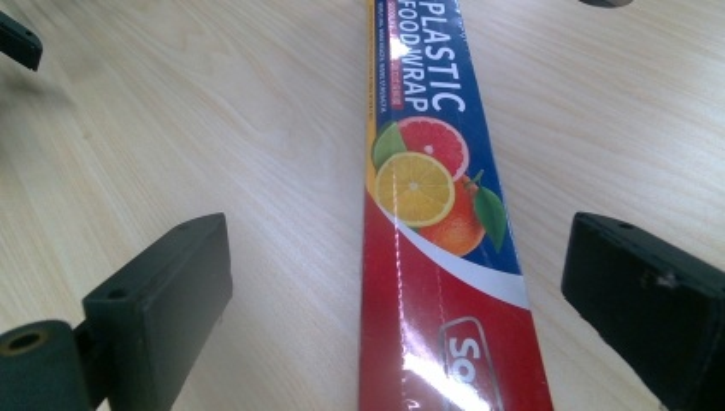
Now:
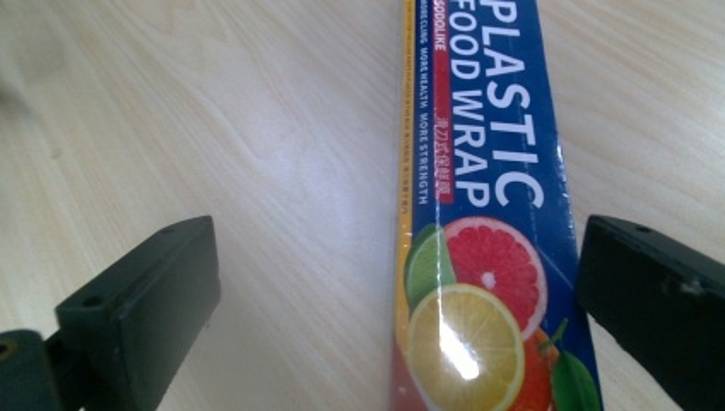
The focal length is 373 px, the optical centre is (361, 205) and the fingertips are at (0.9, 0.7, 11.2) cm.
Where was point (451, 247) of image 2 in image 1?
[402, 132]
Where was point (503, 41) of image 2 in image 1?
[435, 24]
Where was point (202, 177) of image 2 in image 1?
[212, 146]
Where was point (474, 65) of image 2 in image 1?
[416, 37]
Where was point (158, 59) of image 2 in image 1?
[174, 67]
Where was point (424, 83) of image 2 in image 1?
[382, 47]
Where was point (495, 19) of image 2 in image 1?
[430, 13]
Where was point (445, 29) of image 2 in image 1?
[395, 18]
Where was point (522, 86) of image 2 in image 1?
[449, 48]
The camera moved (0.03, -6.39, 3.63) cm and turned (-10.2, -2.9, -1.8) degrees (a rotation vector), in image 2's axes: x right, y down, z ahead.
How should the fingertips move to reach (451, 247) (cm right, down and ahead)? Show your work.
Same point in image 1: (402, 132)
Lens distortion: small
Without the rotation = (402, 132) rotated by (10.2, 2.9, 1.8) degrees = (427, 61)
Disparity in y = 61 − 247 = -186 px
Pixels from centre = 61 − 205 = -144 px
Depth = (focal length × move down − pixels from centre × move ahead) / disparity = (373 × (-6.39) − (-144) × 3.63) / (-186) = (-2383.47 − (-522.72)) / (-186) = -1860.75 / (-186) = 10.0 cm
Right of the camera = (x − centre x) × depth / focal length = (451 − 361) × 10.0 / 373 = 2.4 cm
Down from the camera = (y − centre y) × depth / focal length = (247 − 205) × 10.0 / 373 = 1.1 cm
From the fingertips = (right, down, depth) − fingertips = (2.4, 1.1, 10.0) − (0.9, 0.7, 11.2) = (1.5, 0.4, -1.2) cm
Would the fingertips close on that exact spot? yes
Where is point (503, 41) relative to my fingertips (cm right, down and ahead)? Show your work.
Same point in image 1: (435, 24)
Lens distortion: small
Without the rotation = (435, 24) rotated by (10.2, 2.9, 1.8) degrees = (472, -67)
Disparity in y = -67 − 41 = -108 px
Pixels from centre = -67 − 205 = -272 px
Depth = (focal length × move down − pixels from centre × move ahead) / disparity = (373 × (-6.39) − (-272) × 3.63) / (-108) = (-2383.47 − (-987.36)) / (-108) = -1396.11 / (-108) = 12.9 cm
Right of the camera = (x − centre x) × depth / focal length = (503 − 361) × 12.9 / 373 = 4.9 cm
Down from the camera = (y − centre y) × depth / focal length = (41 − 205) × 12.9 / 373 = -5.7 cm
From the fingertips = (right, down, depth) − fingertips = (4.9, -5.7, 12.9) − (0.9, 0.7, 11.2) = (4.0, -6.4, 1.7) cm
Would the fingertips close on that exact spot? no
